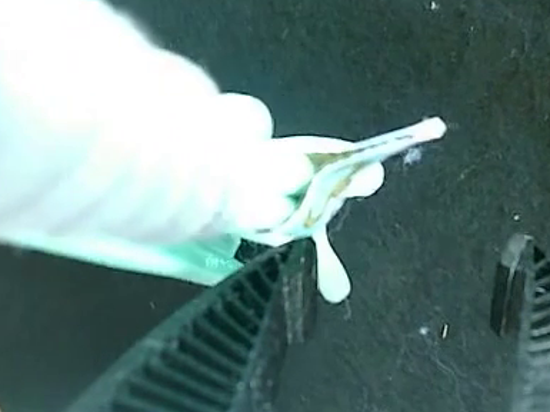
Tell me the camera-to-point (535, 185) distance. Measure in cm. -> 19.7 cm
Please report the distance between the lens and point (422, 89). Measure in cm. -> 19.9 cm
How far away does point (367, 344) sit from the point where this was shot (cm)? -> 20.7 cm
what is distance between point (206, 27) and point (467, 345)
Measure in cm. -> 12.8 cm
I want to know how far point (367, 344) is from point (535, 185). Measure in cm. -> 7.2 cm
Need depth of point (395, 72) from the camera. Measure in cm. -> 19.9 cm
